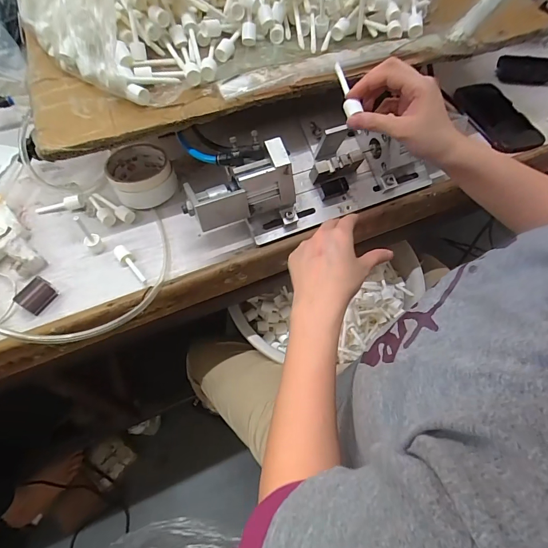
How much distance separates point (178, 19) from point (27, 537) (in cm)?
117.5

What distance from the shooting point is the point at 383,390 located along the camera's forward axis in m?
0.250

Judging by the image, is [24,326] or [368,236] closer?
[24,326]

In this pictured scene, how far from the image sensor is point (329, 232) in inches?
14.71

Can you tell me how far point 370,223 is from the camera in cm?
52.6

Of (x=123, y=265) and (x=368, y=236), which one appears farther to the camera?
(x=368, y=236)

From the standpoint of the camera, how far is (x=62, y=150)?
15.52 inches

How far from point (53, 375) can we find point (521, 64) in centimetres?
95.8

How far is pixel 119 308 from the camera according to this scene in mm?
438

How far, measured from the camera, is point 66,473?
34.73 inches

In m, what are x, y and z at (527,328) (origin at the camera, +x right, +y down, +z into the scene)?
(0.131, 0.028, 0.187)

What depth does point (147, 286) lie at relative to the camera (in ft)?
1.490

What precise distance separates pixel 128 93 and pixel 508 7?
547 mm

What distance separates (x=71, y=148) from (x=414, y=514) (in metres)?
0.443

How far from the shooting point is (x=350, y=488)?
7.22 inches

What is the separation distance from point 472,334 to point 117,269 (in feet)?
1.342

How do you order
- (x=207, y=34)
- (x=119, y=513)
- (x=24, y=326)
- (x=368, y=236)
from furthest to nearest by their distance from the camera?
(x=119, y=513)
(x=368, y=236)
(x=207, y=34)
(x=24, y=326)

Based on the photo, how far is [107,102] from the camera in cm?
43.5

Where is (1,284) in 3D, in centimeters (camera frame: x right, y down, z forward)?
(-34.2, 1.3, 45.4)

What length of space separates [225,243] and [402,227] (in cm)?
29.1

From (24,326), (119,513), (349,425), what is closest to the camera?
(349,425)

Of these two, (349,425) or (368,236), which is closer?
(349,425)

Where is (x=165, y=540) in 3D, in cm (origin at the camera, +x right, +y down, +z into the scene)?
(-16.2, 39.7, 53.8)
